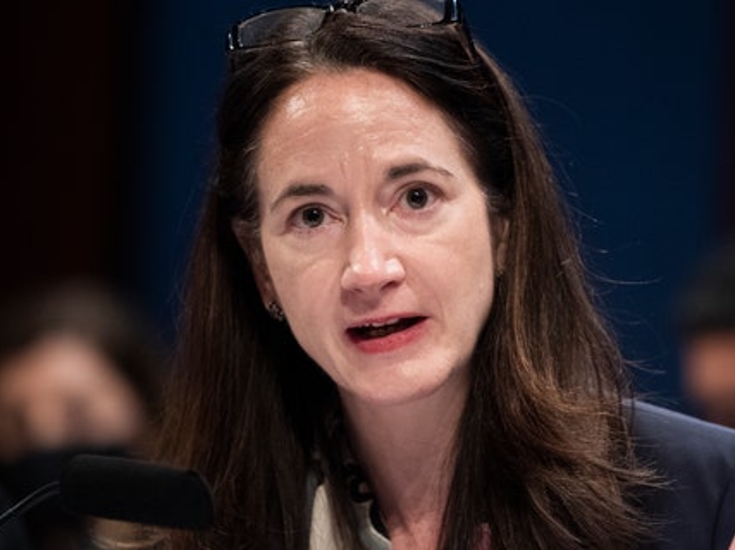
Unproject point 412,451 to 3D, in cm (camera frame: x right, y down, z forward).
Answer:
(6, 24, 552)

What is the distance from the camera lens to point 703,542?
5.09 metres

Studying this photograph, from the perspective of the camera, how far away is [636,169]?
11400 millimetres

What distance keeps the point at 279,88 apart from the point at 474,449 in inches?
21.4

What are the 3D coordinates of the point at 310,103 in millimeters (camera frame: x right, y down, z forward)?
(-74, -223, 5286)

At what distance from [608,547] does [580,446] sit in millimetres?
185

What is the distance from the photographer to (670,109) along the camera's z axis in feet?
37.4

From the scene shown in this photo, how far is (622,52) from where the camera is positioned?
11.4m

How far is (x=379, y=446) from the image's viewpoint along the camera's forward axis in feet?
18.3

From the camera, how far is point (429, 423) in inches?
216

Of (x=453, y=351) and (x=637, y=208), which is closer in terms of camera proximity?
(x=453, y=351)

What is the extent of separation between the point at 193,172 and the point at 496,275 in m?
6.90

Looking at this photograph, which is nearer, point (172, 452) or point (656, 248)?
point (172, 452)

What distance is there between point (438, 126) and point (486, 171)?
14 cm

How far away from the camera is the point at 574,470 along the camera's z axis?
17.0 feet

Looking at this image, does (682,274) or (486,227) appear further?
(682,274)

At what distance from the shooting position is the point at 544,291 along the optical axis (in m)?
5.41

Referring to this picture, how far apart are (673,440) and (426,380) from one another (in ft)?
1.19

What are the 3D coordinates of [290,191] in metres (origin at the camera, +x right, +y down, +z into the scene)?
(-0.10, -0.11, 5.27)

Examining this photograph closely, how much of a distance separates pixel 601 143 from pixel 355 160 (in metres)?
6.18

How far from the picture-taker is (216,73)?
11888 millimetres
